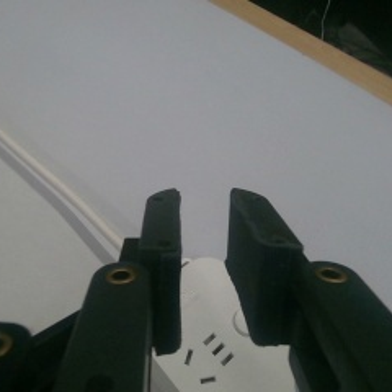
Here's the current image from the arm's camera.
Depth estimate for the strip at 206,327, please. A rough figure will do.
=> 18 centimetres
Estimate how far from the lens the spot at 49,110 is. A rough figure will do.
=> 31 centimetres
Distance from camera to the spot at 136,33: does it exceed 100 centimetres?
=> no
